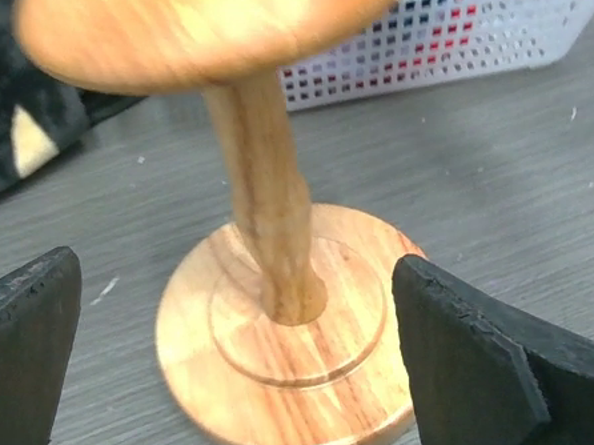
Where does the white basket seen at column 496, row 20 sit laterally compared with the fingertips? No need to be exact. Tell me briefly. Roughly 17 cm right.
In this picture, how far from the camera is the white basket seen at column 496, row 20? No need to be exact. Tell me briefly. 39 cm, roughly.
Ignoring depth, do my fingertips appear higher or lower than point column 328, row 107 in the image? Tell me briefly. In the image, the fingertips appear lower than point column 328, row 107.
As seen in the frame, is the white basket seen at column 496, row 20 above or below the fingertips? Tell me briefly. The white basket seen at column 496, row 20 appears above the fingertips in the frame.
